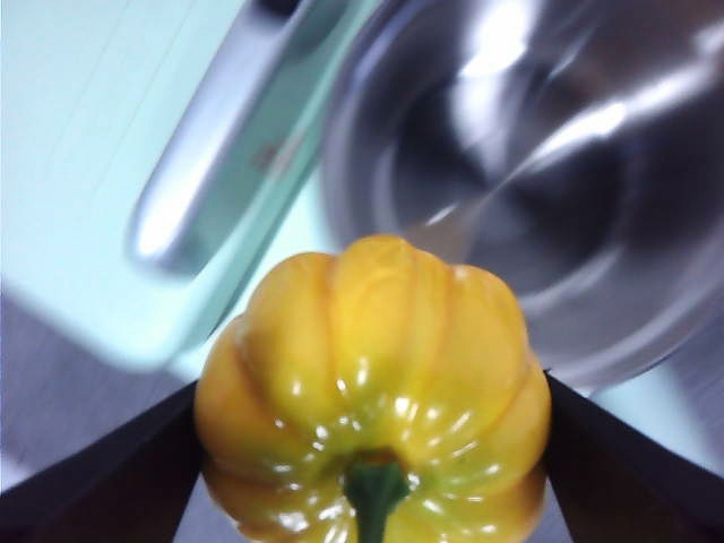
Give the depth of the pumpkin at (373, 390) relative to the camera. Report lengths in centimetres. Number only. 9.5
What's the depth to the spot at (115, 169)? Report lengths in centimetres. Number only. 23.5
Checking: how far is the spot at (97, 464) from my camera right now? Report lengths in centimetres. Number only. 8.3
which is deeper the spot at (284, 412) or the spot at (654, 514) spot at (284, 412)
How far back is the spot at (294, 145) relative to the spot at (705, 320), as seen by the camera? Report lengths in centimetres. Number only. 6.0
What's the z-distance of the spot at (532, 494) from the camera? Report lengths in centimetres. Number only. 10.6
Distance between the spot at (115, 169) and the pumpkin at (373, 390) please
Report lengths in centimetres. Number only. 19.6
What's the length of the vector from the spot at (284, 412) to the spot at (705, 320)? Report lengths in centimetres. Number only. 15.2
